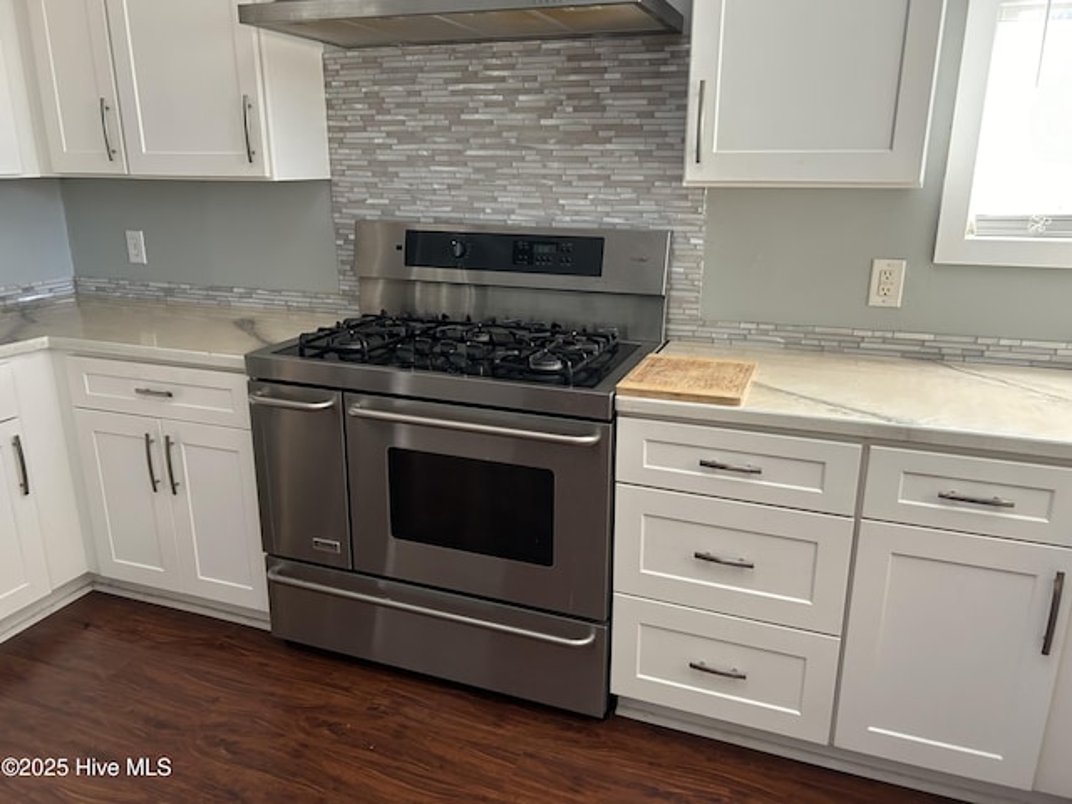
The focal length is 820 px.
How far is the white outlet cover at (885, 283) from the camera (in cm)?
210.5
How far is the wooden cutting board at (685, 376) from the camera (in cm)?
187.2
